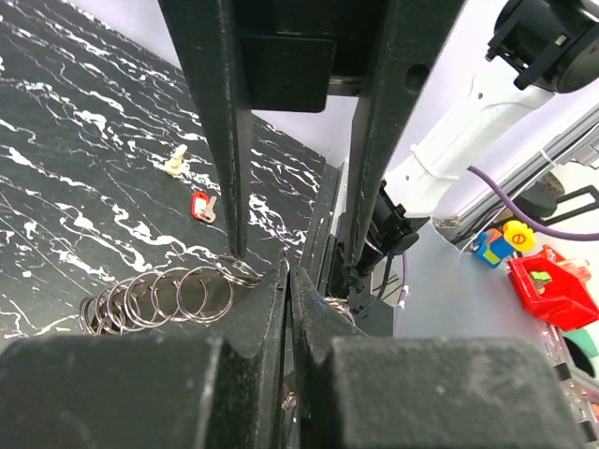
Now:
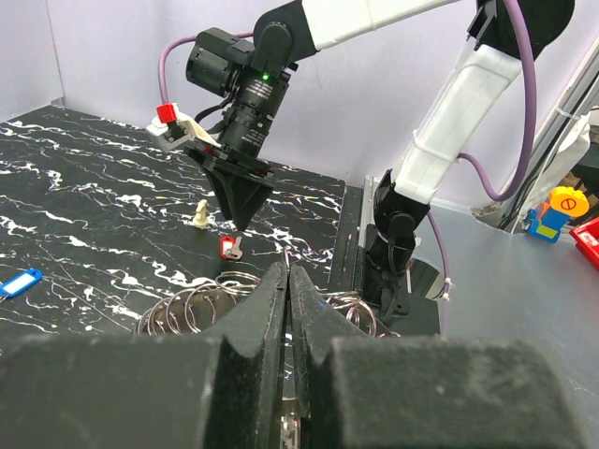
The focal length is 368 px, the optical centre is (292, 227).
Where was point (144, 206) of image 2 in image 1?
[109, 132]
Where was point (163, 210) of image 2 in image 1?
[131, 143]
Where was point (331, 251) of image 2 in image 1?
[305, 233]
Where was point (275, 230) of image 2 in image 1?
[252, 197]
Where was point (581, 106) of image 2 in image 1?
[564, 155]
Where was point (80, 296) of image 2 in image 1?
[18, 230]
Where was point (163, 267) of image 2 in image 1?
[125, 215]
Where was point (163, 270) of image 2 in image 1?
[125, 218]
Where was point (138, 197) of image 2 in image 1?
[103, 119]
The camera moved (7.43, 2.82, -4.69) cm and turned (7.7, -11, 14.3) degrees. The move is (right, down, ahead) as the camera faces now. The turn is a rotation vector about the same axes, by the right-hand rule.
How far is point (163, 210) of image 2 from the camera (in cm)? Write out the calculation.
Match in image 1: (131, 143)
Lens distortion: small
Corrected for the turn = (131, 143) rotated by (-7.7, 11, -14.3) degrees = (202, 228)
Disparity in x = 202 − 163 = 39 px
Pixels from centre = 202 − 292 = -90 px
Depth = (focal length × move right − pixels from centre × move ahead) ÷ disparity = (368 × 7.43 − (-90) × (-4.69)) ÷ 39 = (2734.24 − 422.1) ÷ 39 = 2312.14 ÷ 39 = 59.3 cm
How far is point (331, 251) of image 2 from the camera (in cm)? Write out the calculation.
Match in image 1: (305, 233)
Lens distortion: small
Corrected for the turn = (305, 233) rotated by (-7.7, 11, -14.3) degrees = (384, 271)
Disparity in x = 384 − 331 = 53 px
Pixels from centre = 384 − 292 = 92 px
Depth = (focal length × move right − pixels from centre × move ahead) ÷ disparity = (368 × 7.43 − 92 × (-4.69)) ÷ 53 = (2734.24 − (-431.48)) ÷ 53 = 3165.72 ÷ 53 = 59.7 cm
